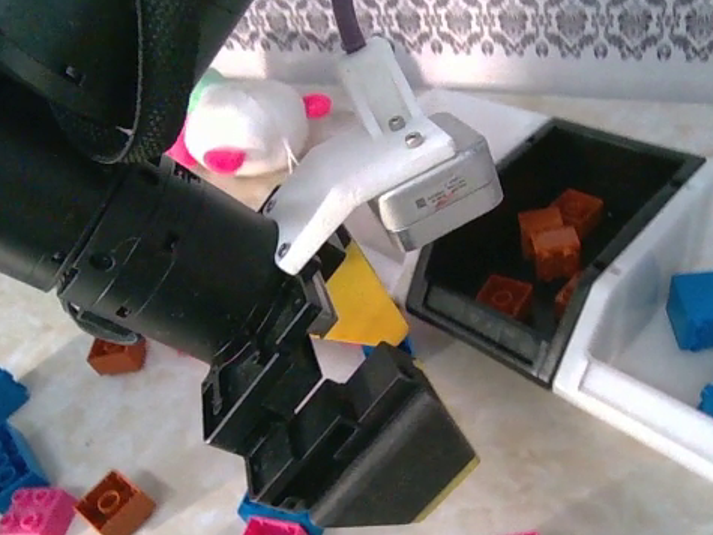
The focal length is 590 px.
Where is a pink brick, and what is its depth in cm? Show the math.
Position in the image: (36, 519)
Edges: (11, 504), (67, 530)
Apparent size = √((67 − 11)² + (530 − 504)²) = 62 px
Physical size ≈ 3.9 cm
Distance from the camera = focal length × physical size / apparent size = 590 × 3.9 / 62 = 37.1 cm
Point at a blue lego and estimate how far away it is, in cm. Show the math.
Position in the image: (704, 311)
Edges: (700, 272), (707, 348)
Apparent size = √((707 − 700)² + (348 − 272)²) = 76 px
Physical size ≈ 4.9 cm
Distance from the camera = focal length × physical size / apparent size = 590 × 4.9 / 76 = 38.0 cm
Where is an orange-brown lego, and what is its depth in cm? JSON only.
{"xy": [114, 507], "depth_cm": 35.2}
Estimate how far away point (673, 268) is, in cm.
38.2
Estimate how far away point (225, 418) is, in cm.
18.7
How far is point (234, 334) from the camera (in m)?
0.197
